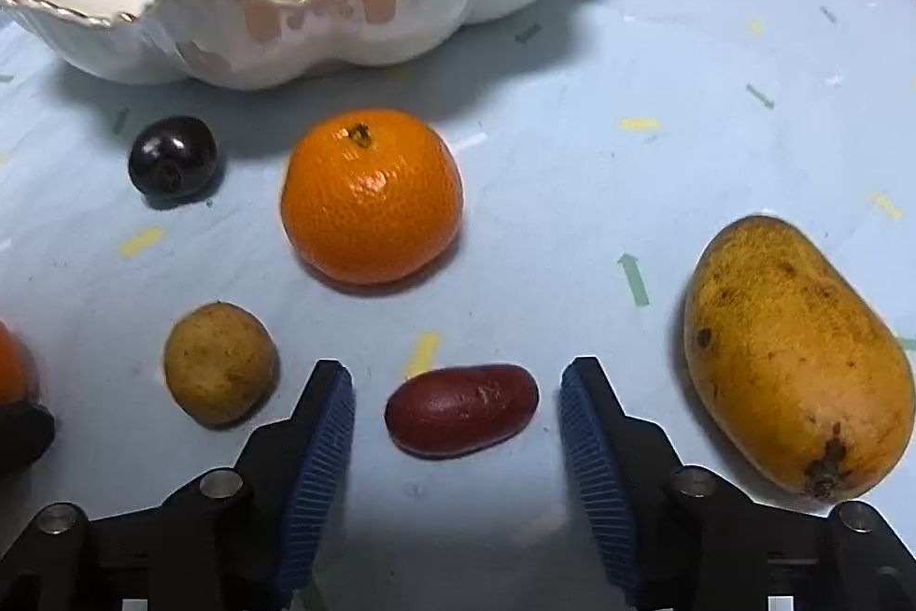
- So how far is the mango at (797, 355) from the small red fruit at (461, 408)? I need it in centimeters.
- 7 cm
- Depth to the dark plum at (174, 156), please. I need it in centimeters.
- 16 cm
- How long is the small red fruit at (461, 408) at its longest point? I need it in centimeters.
- 3 cm
- How long would a straight line from the small brown fruit at (220, 362) to the dark plum at (174, 156) be? I need it in centimeters.
- 8 cm
- What's the depth of the mango at (797, 355) in this frame? I need it in centimeters.
- 10 cm
